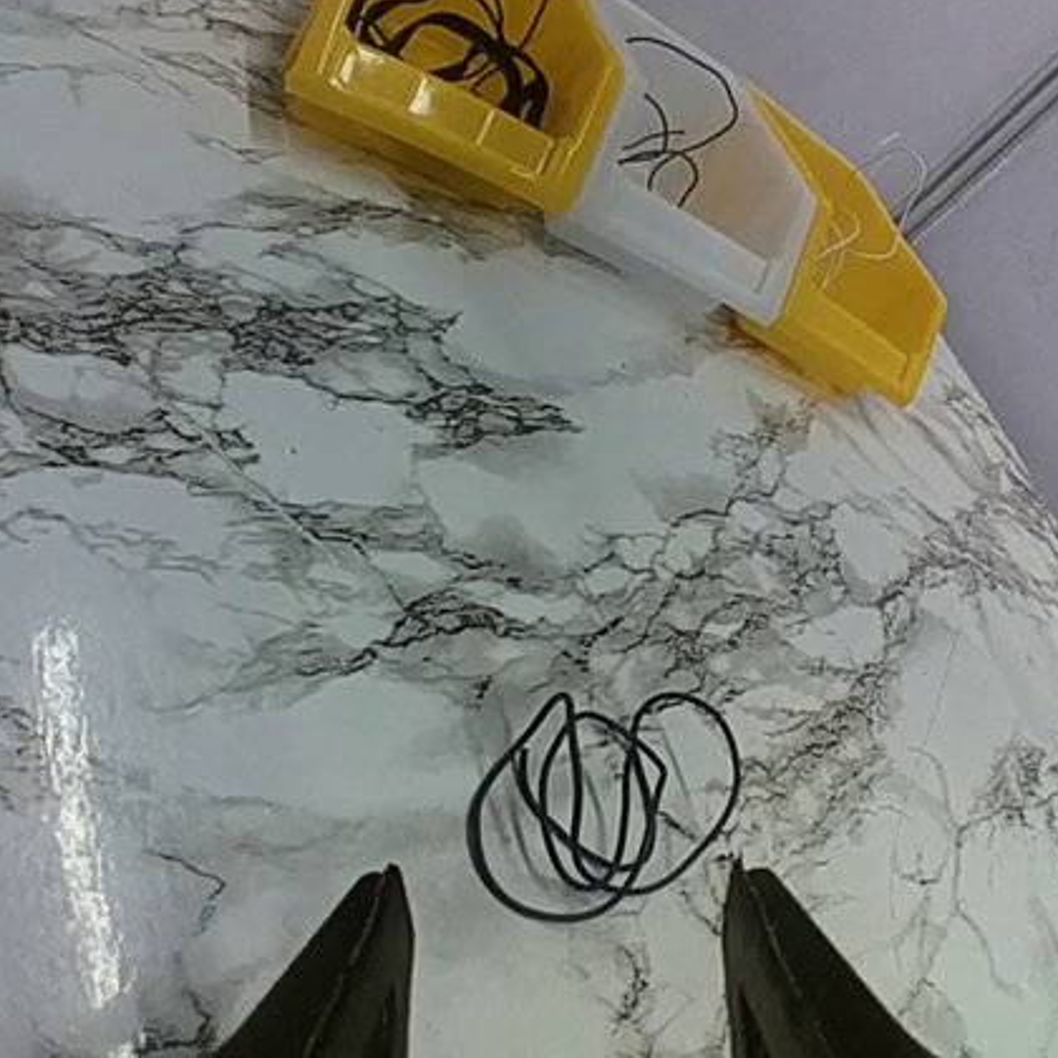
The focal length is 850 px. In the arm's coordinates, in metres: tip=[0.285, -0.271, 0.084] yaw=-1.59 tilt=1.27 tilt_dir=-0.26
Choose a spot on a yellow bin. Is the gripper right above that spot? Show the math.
Yellow bin: pixel (384, 102)
Going straight down, the gripper lands at: (328, 976)
Gap right in the image: about -0.045 m, after correcting for the viewing angle (in raw pixels, the point is right of the landing spot)
Gap up in the image: about 0.264 m
Image right, in the arm's axes = (cos(yaw), sin(yaw)) = (cos(-1.59), sin(-1.59)) = (-0.019, -1.000)
Image up, in the arm's axes = (-sin(yaw), cos(yaw)) = (1.000, -0.019)
Move = gap right * image right + gap up * image up = -0.045 * (-0.019, -1.000) + 0.264 * (1.000, -0.019) = (0.265, 0.040) m
New position = tip + move = (0.285, -0.271) + (0.265, 0.040) = (0.550, -0.231) m
Length of the move = sqrt(0.265^2 + 0.040^2) = 0.268 m
Lined up (within 0.02 m)? 0.268 >= 0.02, so no
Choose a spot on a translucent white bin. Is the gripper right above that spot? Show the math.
Translucent white bin: pixel (741, 175)
Going straight down, the gripper lands at: (328, 976)
Gap right in the image: about 0.133 m
Gap up in the image: about 0.372 m
Image right, in the arm's axes = (cos(yaw), sin(yaw)) = (cos(-1.59), sin(-1.59)) = (-0.019, -1.000)
Image up, in the arm's axes = (-sin(yaw), cos(yaw)) = (1.000, -0.019)
Move = gap right * image right + gap up * image up = 0.133 * (-0.019, -1.000) + 0.372 * (1.000, -0.019) = (0.369, -0.140) m
New position = tip + move = (0.285, -0.271) + (0.369, -0.140) = (0.654, -0.411) m
Length of the move = sqrt(0.369^2 + (-0.140)^2) = 0.395 m
Lined up (within 0.02 m)? 0.395 >= 0.02, so no
